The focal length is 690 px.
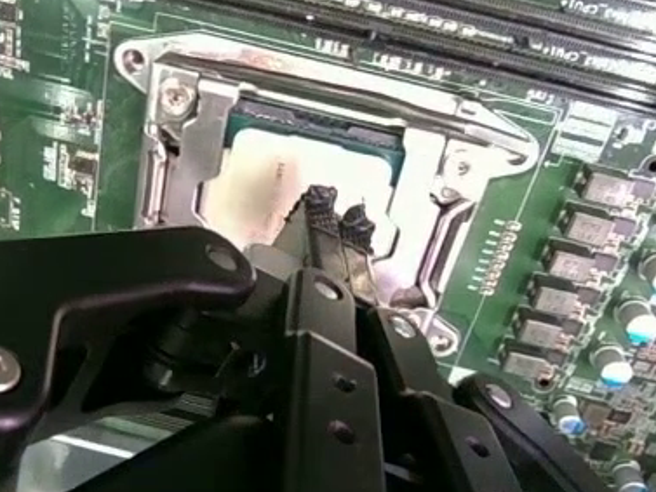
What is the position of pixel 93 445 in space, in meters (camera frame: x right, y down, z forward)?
(-0.074, 0.063, 0.208)

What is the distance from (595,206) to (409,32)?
6.2 centimetres

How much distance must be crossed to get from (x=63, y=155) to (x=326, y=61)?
72mm

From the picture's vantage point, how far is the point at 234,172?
0.553 ft

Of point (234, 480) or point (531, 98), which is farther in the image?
point (531, 98)

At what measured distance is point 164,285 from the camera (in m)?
0.097

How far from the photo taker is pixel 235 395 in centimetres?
10.7

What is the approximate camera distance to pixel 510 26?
157 mm

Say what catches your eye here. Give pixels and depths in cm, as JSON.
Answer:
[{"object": "thin locking lever", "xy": [408, 103], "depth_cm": 16.5}, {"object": "cpu cover", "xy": [455, 181], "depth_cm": 16.9}]

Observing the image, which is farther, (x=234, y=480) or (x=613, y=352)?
(x=613, y=352)

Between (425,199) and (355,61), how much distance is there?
3.6cm

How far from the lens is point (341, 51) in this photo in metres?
0.161

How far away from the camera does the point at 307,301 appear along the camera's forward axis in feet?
0.367

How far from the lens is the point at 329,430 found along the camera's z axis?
81 mm

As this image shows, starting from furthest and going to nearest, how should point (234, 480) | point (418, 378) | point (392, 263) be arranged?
point (392, 263) > point (418, 378) > point (234, 480)

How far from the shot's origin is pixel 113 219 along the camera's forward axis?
0.184 meters

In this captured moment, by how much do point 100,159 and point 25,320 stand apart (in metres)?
0.108

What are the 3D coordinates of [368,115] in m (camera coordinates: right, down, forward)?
(0.009, -0.030, 0.164)
